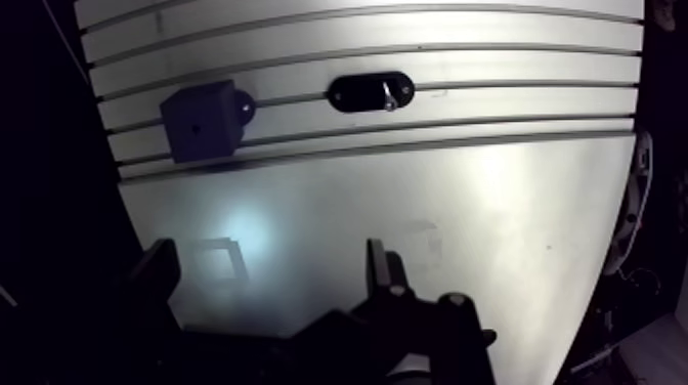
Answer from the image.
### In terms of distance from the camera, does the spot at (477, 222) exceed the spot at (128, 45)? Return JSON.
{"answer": true}

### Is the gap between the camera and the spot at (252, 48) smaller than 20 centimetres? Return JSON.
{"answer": false}

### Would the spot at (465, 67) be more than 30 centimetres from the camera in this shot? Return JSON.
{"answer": true}

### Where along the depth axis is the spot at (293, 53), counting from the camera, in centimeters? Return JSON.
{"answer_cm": 44.2}

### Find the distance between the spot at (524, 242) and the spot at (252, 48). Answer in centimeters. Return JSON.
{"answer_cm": 48.8}

